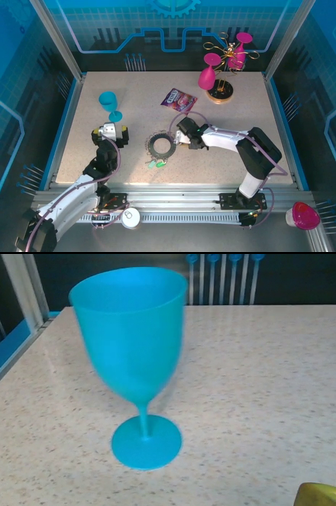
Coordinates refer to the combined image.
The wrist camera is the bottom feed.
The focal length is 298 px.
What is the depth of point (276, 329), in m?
0.469
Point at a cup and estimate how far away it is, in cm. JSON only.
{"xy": [134, 352], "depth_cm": 19.8}
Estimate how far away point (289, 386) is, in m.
0.361
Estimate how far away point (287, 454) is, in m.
0.285
